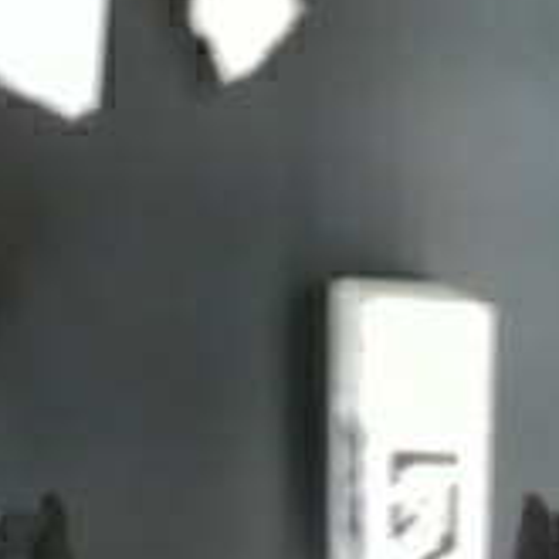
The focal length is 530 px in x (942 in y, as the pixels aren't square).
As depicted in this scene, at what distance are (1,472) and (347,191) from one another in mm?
108

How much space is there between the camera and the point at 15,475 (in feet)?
0.485

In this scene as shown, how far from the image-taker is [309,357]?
0.520 feet

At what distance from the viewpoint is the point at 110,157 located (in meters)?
0.146

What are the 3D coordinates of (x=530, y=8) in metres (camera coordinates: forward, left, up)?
(0.162, -0.074, 0.045)

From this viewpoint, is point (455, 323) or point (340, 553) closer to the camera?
point (455, 323)

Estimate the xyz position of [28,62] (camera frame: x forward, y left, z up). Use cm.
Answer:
(14.0, 6.7, 3.3)

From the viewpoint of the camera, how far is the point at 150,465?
0.153 meters

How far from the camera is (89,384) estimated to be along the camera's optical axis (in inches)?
5.88

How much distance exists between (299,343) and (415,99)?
53 millimetres

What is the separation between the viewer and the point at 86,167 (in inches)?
5.72

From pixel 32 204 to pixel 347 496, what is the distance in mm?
97

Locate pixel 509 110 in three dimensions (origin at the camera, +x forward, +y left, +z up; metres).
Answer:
(0.163, -0.069, 0.029)

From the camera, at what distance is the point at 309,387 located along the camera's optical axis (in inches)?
6.26

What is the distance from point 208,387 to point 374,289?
0.164 ft

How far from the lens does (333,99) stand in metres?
0.155

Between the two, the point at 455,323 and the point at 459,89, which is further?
the point at 459,89

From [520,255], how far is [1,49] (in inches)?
5.99

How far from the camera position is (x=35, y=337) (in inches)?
5.75
